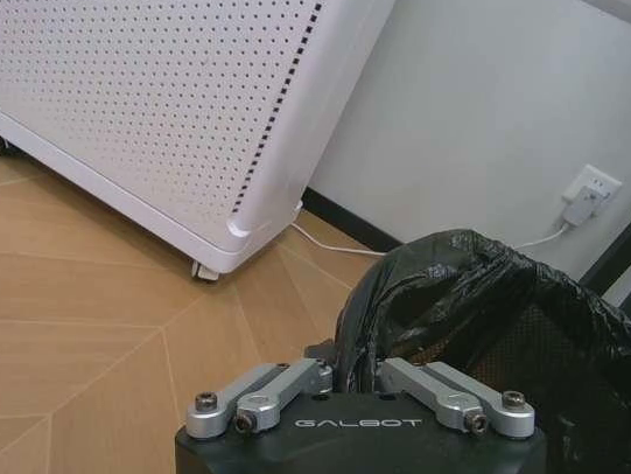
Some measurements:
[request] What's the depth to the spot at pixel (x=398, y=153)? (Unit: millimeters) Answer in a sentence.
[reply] The spot at pixel (x=398, y=153) sits 1114 millimeters from the camera.
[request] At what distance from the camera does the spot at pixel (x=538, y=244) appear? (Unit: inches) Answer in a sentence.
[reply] In camera coordinates, the spot at pixel (x=538, y=244) has a depth of 41.7 inches.
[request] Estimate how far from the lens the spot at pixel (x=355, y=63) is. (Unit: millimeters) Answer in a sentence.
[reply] Measured from the camera, the spot at pixel (x=355, y=63) is 768 millimeters away.
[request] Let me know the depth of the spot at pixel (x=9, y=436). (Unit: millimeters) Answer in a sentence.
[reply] From the viewpoint of this photo, the spot at pixel (x=9, y=436) is 470 millimeters away.
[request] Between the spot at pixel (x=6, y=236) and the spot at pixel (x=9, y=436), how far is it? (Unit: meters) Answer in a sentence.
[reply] Going straight from the spot at pixel (x=9, y=436) to the spot at pixel (x=6, y=236) covers 0.343 meters.
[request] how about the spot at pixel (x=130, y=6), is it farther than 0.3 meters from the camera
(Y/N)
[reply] Y
